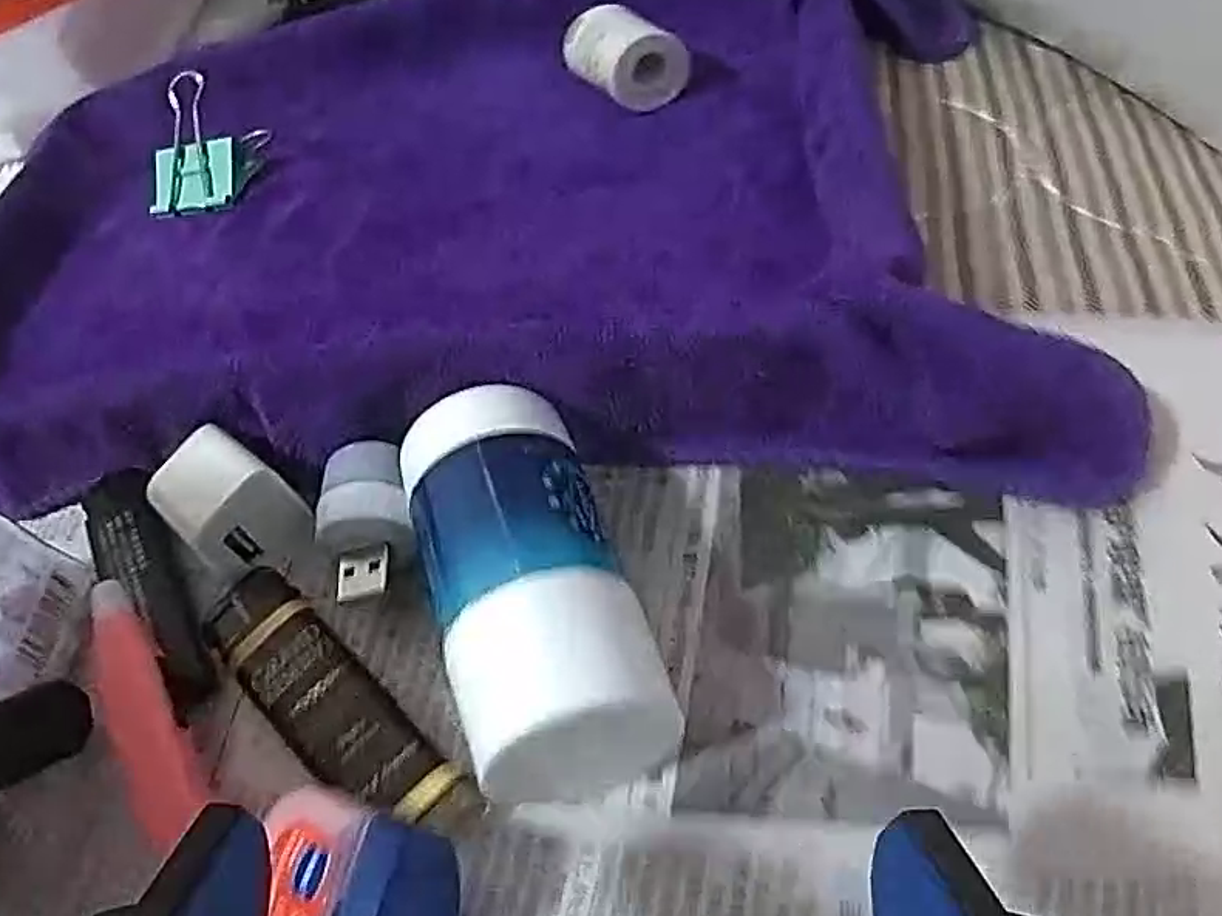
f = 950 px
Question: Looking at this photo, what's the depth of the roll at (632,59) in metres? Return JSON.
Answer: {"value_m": 0.262}

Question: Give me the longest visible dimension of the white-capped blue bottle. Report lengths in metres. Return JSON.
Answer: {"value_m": 0.081}

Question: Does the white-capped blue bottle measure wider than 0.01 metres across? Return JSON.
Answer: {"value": true}

